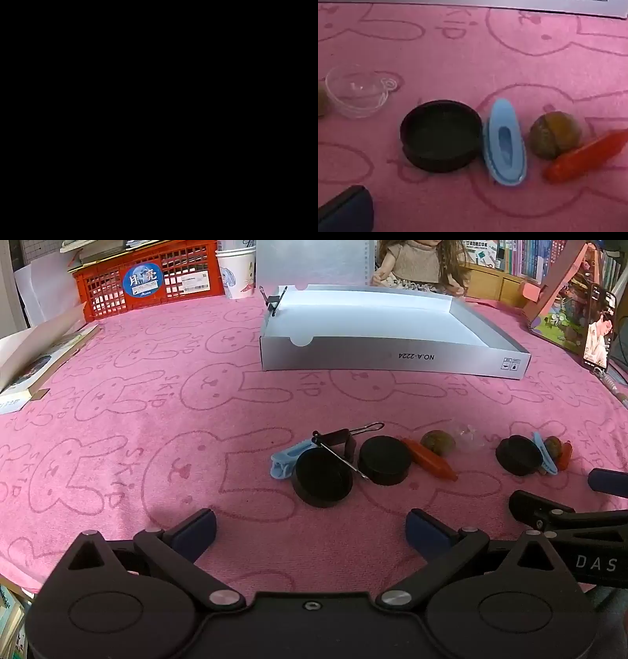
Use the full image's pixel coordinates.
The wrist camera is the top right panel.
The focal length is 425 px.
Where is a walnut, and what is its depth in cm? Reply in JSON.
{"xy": [554, 135], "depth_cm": 17.2}
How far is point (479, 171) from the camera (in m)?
0.172
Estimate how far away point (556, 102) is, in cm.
20.9
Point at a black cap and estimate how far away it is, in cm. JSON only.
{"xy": [441, 135], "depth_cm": 17.4}
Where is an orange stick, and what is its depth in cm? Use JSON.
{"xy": [589, 163], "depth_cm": 16.9}
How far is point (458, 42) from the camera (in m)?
0.244
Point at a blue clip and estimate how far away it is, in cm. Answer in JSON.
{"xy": [505, 150], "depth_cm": 17.1}
